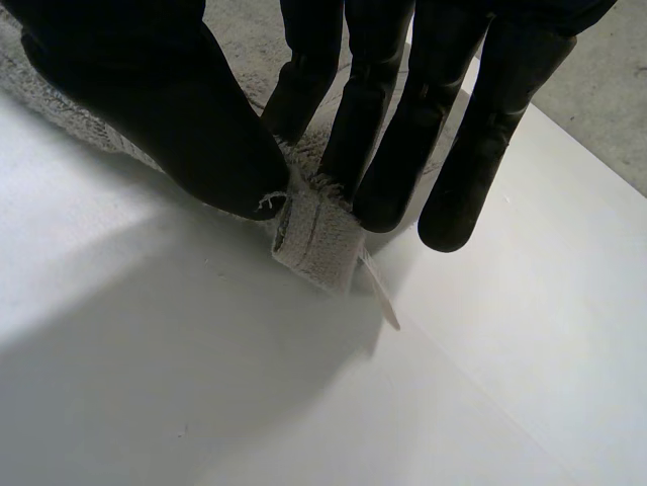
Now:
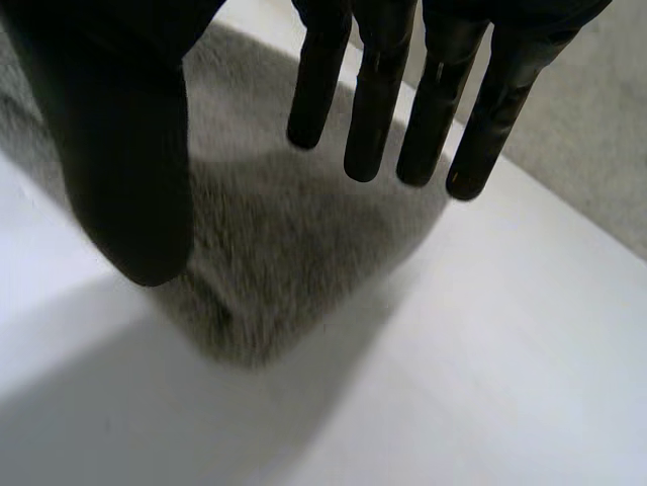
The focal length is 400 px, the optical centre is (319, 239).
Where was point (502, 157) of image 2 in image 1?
hidden
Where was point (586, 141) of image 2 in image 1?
[576, 50]
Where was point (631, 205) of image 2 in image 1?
[615, 119]
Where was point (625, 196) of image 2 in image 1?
[610, 111]
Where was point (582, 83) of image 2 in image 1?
out of view
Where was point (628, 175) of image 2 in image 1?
[615, 87]
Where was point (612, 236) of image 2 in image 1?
[592, 153]
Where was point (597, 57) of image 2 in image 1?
out of view
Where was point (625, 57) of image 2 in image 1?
out of view
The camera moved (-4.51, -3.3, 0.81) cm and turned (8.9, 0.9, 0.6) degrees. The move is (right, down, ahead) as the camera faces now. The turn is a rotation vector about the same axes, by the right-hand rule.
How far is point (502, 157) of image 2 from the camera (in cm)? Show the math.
Match in image 1: hidden, so can't triangulate
Estimated depth: about 61.9 cm
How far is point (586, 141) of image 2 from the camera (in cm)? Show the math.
Match in image 1: (576, 50)
Lens distortion: small
Without the rotation = (576, 50) rotated by (-8.9, -0.9, -0.6) degrees = (551, 120)
Parallax in x = 551 - 586 = -35 px
Pixels from centre = 551 - 319 = 232 px
Depth = (focal length * move right - pixels from centre * move ahead) / parallax = (400 * (-4.51) - 232 * 0.81) / (-35) = (-1804 - 187.92) / (-35) = -1991.92 / (-35) = 56.9 cm
